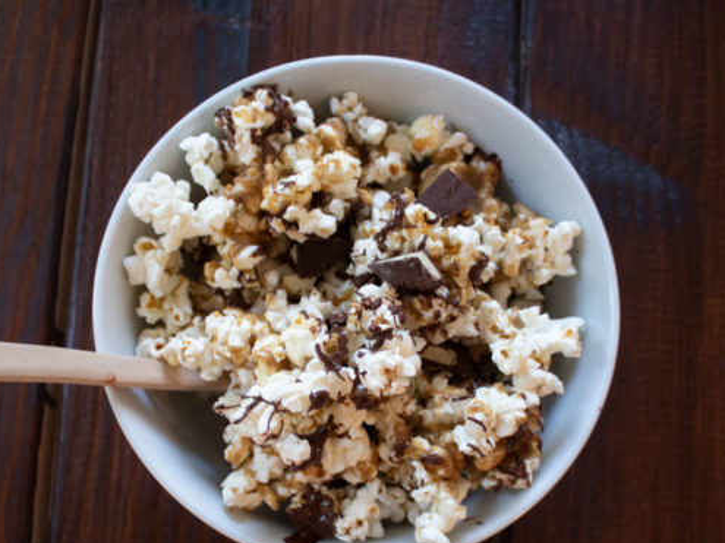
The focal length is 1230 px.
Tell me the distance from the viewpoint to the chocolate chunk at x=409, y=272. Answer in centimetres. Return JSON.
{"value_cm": 39.9}
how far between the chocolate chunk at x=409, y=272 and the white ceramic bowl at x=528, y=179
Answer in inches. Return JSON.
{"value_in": 2.6}
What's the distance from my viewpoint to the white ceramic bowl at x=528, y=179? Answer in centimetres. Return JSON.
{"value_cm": 43.4}
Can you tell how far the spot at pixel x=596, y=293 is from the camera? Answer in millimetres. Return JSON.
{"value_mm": 419}
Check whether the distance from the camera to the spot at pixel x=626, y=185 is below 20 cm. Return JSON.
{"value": false}
